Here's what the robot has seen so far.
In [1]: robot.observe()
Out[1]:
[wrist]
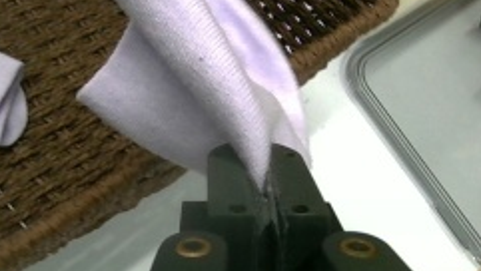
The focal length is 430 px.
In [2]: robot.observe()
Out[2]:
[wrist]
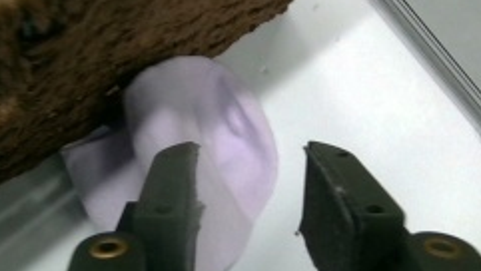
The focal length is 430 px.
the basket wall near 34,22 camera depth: 8.4 cm
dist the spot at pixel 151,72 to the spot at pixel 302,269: 11.2 cm
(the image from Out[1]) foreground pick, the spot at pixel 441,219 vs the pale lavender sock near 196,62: the pale lavender sock near 196,62
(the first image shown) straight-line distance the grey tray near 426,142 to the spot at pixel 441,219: 6.0 cm
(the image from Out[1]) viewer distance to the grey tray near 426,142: 34.6 cm
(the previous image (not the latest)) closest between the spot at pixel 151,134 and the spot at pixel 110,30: the spot at pixel 151,134
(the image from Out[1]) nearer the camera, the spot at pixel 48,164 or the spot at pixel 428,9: the spot at pixel 48,164
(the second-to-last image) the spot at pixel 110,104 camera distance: 12.6 cm
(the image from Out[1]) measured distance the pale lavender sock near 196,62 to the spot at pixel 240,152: 2.4 cm
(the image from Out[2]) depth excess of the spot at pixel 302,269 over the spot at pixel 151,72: 4.1 cm
